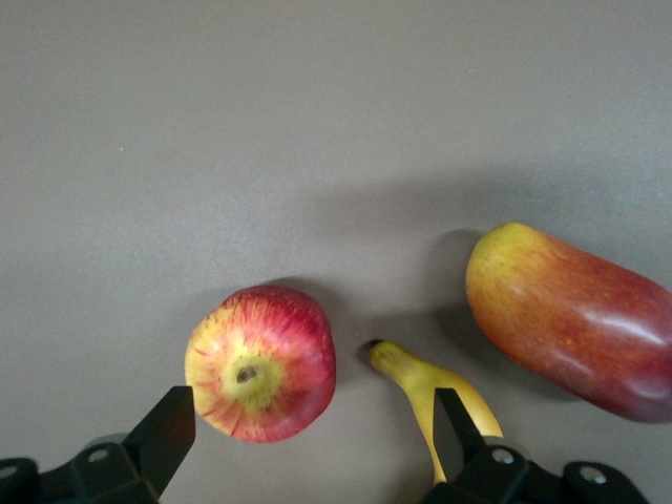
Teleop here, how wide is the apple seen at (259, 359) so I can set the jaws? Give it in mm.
Around 66 mm across.

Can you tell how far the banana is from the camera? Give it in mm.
Its depth is about 212 mm.

